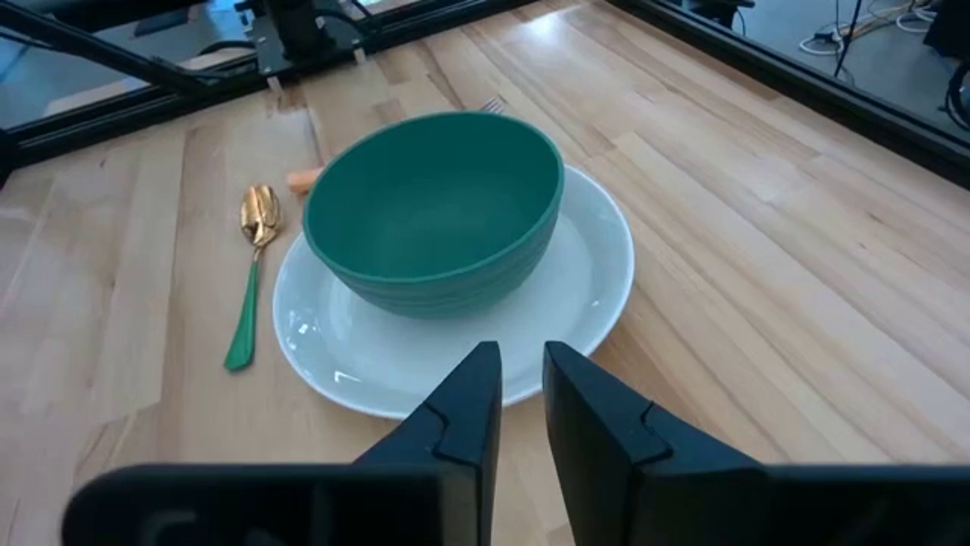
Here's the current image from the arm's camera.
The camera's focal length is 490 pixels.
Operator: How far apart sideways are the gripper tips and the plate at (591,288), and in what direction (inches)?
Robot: 2.2 in to the right
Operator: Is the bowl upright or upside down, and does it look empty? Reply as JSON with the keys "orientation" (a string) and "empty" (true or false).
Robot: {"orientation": "upright", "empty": true}
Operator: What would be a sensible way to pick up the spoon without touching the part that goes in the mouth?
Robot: Grip it by the handle.
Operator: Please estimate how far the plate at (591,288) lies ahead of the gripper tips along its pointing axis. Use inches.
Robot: ~7.1 in
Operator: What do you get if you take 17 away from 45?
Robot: 28
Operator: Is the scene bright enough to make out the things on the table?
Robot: Yes, the scene is well lit and the objects on the table are easy to see.
